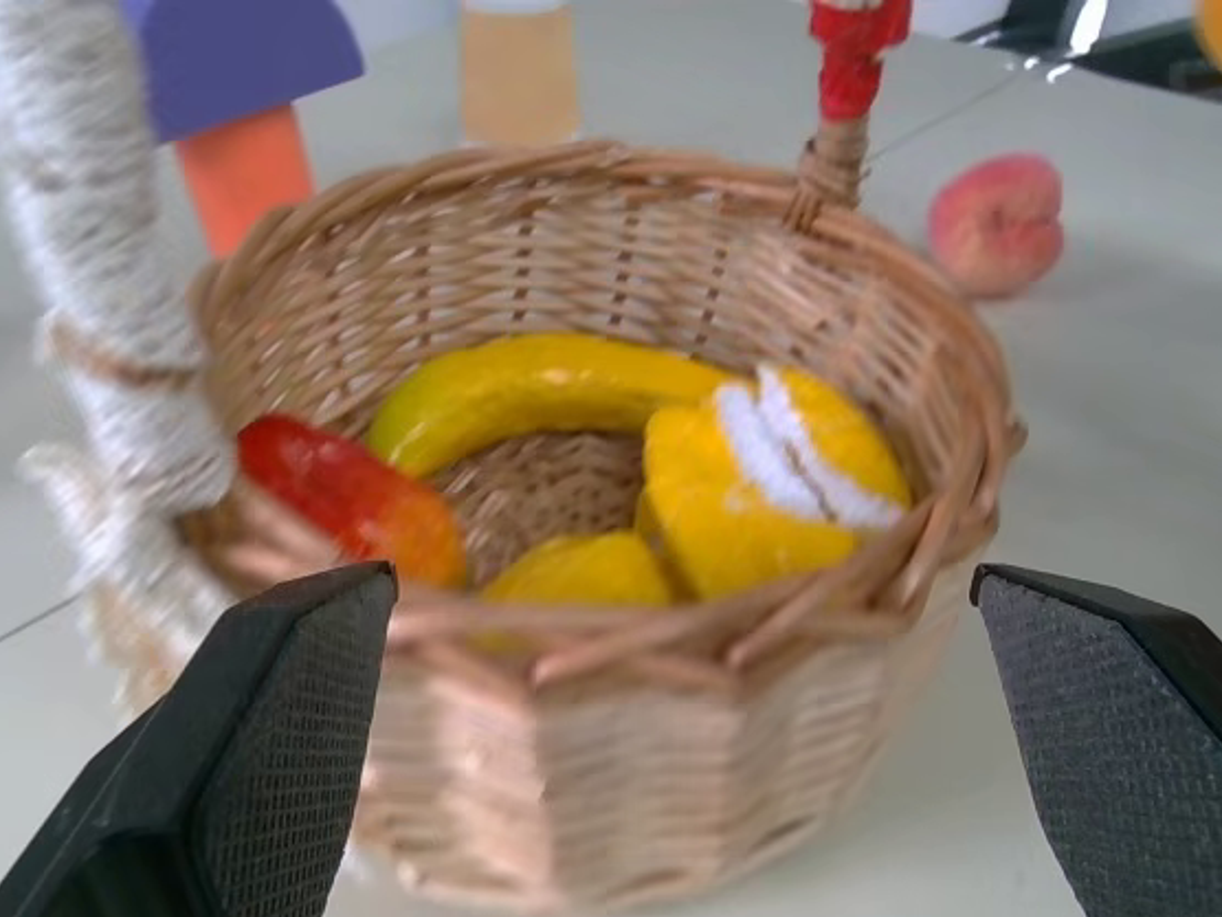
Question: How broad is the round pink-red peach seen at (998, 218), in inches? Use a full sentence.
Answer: The real-world width of the round pink-red peach seen at (998, 218) is close to 2.3 in.

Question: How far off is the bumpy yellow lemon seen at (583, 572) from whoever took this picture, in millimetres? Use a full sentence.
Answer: From the lens, the bumpy yellow lemon seen at (583, 572) is about 219 mm away.

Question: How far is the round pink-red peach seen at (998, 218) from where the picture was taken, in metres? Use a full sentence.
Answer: The round pink-red peach seen at (998, 218) appears at a camera distance of 0.374 m.

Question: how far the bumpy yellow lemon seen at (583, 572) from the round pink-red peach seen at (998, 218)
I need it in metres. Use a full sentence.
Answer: The vector from the bumpy yellow lemon seen at (583, 572) to the round pink-red peach seen at (998, 218) has a length of 0.276 m.

